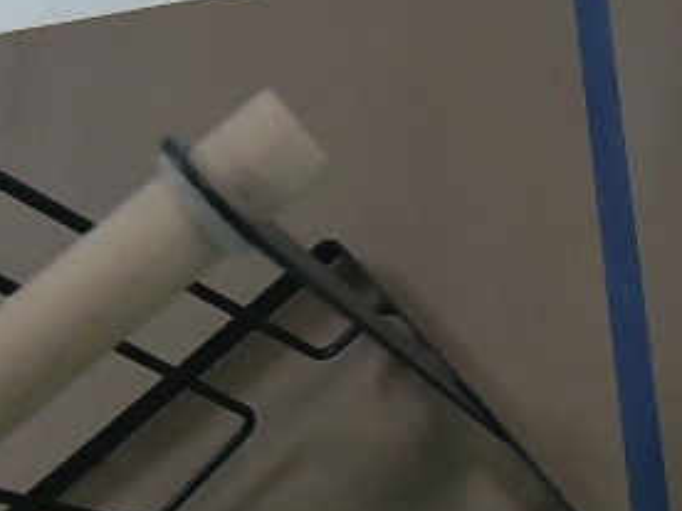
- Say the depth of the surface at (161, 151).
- 0.366 m
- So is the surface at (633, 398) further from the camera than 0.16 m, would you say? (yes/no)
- Yes
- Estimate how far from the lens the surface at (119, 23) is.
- 0.386 m
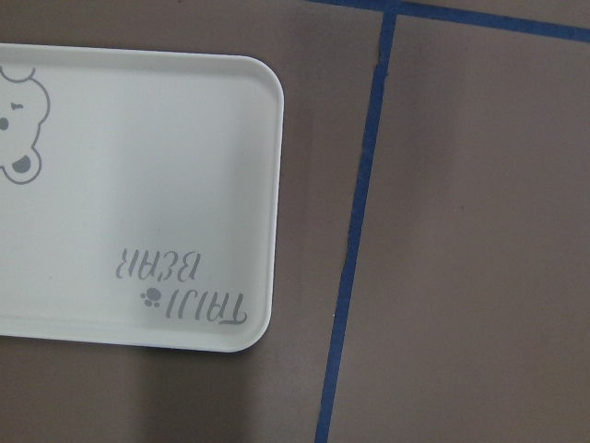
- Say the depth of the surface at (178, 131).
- 0.330 m
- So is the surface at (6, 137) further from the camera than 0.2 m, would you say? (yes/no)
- Yes
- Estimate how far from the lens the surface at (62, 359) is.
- 0.341 m
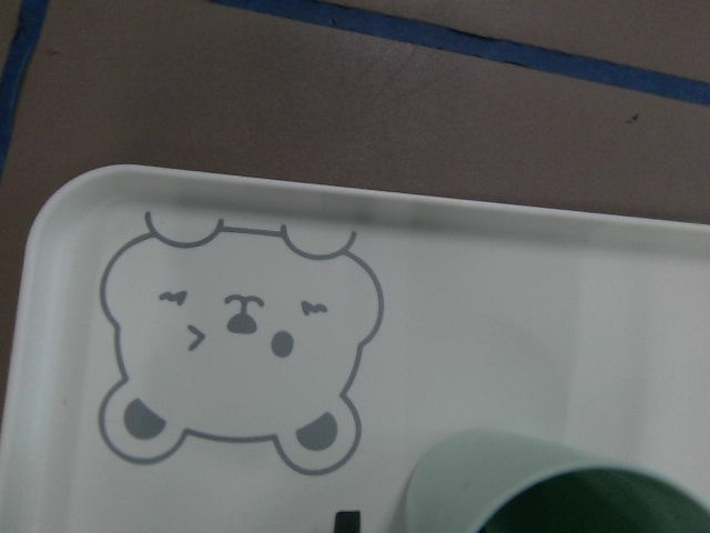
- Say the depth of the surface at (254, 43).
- 0.200 m
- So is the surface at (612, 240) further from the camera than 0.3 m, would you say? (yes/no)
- No
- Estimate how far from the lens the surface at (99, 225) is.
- 0.184 m
